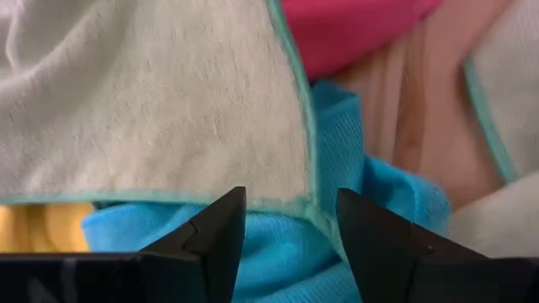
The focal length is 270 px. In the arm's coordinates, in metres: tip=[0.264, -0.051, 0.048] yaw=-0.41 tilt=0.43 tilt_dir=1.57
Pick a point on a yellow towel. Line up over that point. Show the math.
Yellow towel: at (40, 227)
Where the gripper would land: (301, 196)
Offset right in the picture ≈ -0.196 m
Offset up in the picture ≈ -0.031 m
Picture right, in the arm's axes = (cos(yaw), sin(yaw)) = (cos(-0.41), sin(-0.41)) = (0.917, -0.399)
Picture up, in the arm's axes = (-sin(yaw), cos(yaw)) = (0.399, 0.917)
Move = offset right × picture right + offset up × picture up = -0.196 × (0.917, -0.399) + (-0.031) × (0.399, 0.917) = (-0.192, 0.050) m
Target = tip + move = (0.264, -0.051) + (-0.192, 0.050) = (0.072, -0.001) m
Distance to move = √((-0.192)² + 0.050²) = 0.198 m
Lined up before moving (within 0.02 m)? 0.198 ≥ 0.02, so no
